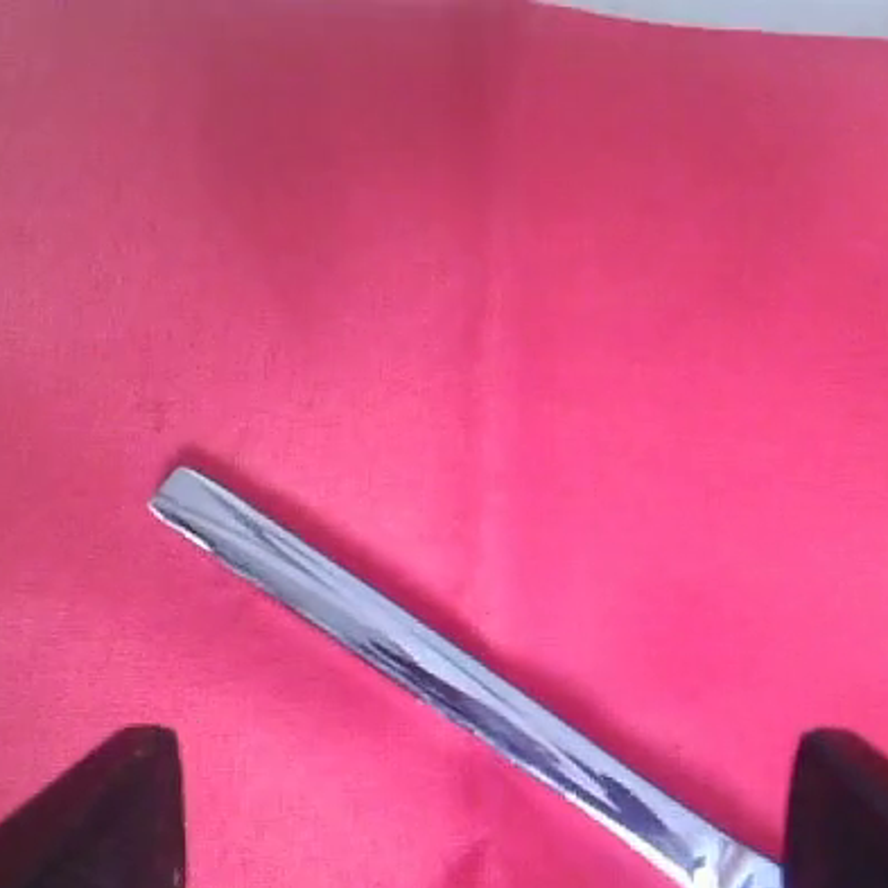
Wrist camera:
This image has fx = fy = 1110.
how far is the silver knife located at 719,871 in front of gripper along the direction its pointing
About 1.5in
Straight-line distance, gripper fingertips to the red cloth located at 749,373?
About 4.1in
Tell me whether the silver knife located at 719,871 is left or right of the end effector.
Right
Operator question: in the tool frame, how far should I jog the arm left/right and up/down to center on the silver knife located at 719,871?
1.4in to the right, 1.6in down
